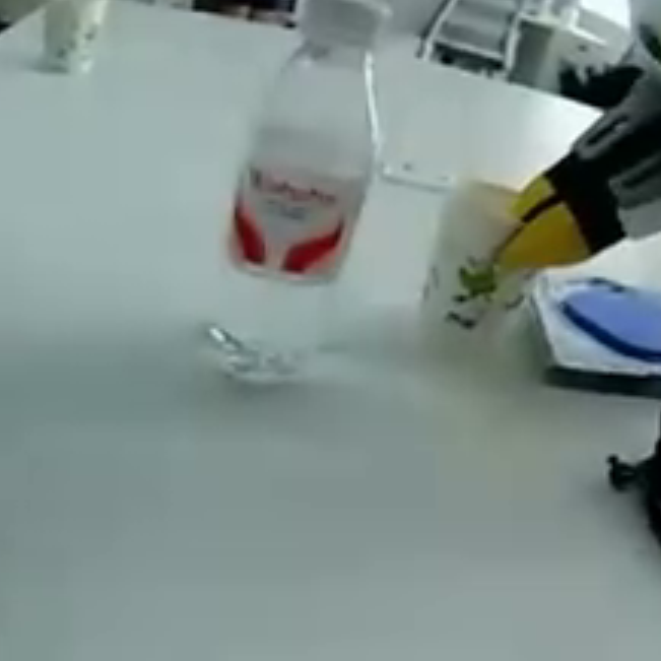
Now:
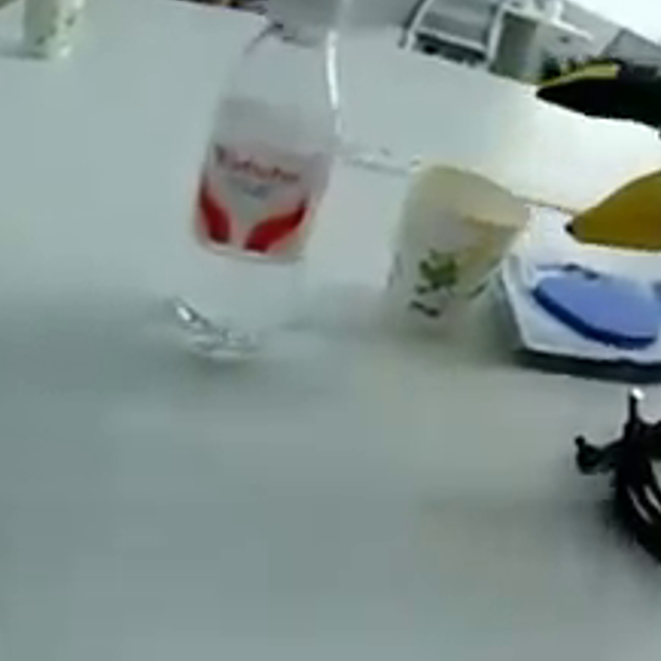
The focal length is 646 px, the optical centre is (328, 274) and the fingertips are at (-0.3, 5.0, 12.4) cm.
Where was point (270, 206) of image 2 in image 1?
[307, 228]
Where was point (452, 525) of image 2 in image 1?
[480, 542]
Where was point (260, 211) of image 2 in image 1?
[297, 233]
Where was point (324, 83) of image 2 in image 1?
[363, 106]
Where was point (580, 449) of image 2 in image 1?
[613, 467]
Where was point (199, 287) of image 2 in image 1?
[233, 309]
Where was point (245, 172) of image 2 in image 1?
[281, 194]
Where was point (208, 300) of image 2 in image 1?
[243, 322]
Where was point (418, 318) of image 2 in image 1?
[455, 331]
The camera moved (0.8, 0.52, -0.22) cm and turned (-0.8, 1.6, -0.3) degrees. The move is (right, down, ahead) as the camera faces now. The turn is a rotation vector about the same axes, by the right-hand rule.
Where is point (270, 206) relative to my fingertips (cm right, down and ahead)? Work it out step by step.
Match in image 1: (307, 228)
Lens distortion: small
Without the rotation = (307, 228) rotated by (0.8, -1.6, 0.3) degrees = (289, 219)
Shift in x = 289 - 270 = 19 px
Pixels from centre = 289 - 328 = -39 px
Depth = (focal length * move right - pixels from centre * move ahead) / shift = (646 * 0.8 - (-39) * (-0.22)) / 19 = (516.8 - 8.58) / 19 = 508.22 / 19 = 26.7 cm
Right of the camera = (x - centre x) * depth / focal length = (270 - 328) * 26.7 / 646 = -2.4 cm
Down from the camera = (y - centre y) * depth / focal length = (206 - 274) * 26.7 / 646 = -2.8 cm
Offset = (right, down, depth) - fingertips = (-2.4, -2.8, 26.7) - (-0.3, 5.0, 12.4) = (-2.1, -7.8, 14.3) cm
Is that point where the fingertips would close? no
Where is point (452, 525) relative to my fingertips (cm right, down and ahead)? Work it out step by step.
Match in image 1: (480, 542)
Lens distortion: too large to triangulate
Depth ≈ 25.4 cm
Right of the camera ≈ 5.2 cm
Down from the camera ≈ 10.6 cm
Offset = (right, down, depth) - fingertips = (5.2, 10.6, 25.4) - (-0.3, 5.0, 12.4) = (5.5, 5.6, 13.0) cm
Is that point where the fingertips would close? no
